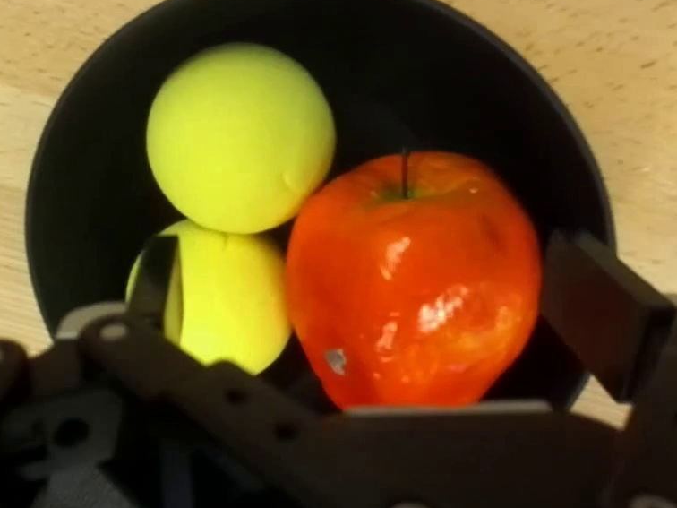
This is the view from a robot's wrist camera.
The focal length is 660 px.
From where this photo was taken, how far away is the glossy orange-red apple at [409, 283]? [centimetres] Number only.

16.7

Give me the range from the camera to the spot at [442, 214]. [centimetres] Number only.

17.2

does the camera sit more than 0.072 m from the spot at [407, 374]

Yes.

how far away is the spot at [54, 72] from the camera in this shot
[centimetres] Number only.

25.5

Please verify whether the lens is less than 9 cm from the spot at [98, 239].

No.

